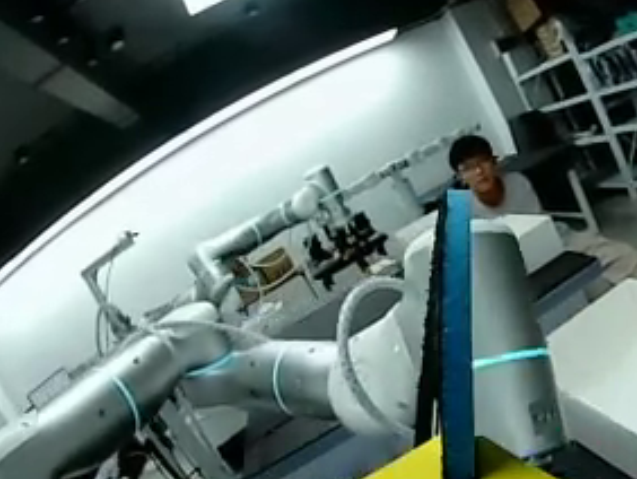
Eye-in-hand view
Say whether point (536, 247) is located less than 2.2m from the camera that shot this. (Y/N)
Y
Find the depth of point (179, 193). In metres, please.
~4.758m
